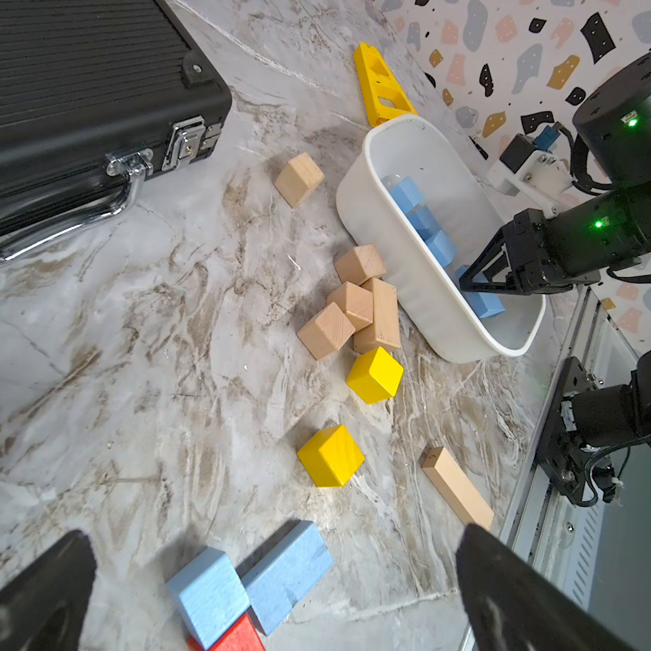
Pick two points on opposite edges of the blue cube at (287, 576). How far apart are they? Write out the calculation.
Physical size ~ 3.3 cm
Edges: (266, 555), (305, 594)
Size in pixels = sqrt((305 - 266)**2 + (594 - 555)**2) = 55 px
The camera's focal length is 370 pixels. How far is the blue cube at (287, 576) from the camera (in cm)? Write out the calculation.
Depth = focal length * physical size / size in pixels = 370 * 3.3 / 55 = 22.2 cm
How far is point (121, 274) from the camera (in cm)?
25.3
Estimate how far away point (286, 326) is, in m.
0.305
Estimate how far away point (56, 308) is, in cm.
22.6
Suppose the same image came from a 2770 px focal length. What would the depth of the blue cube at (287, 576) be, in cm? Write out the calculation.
Depth = focal length * physical size / size in pixels = 2770 * 3.3 / 55 = 166.2 cm
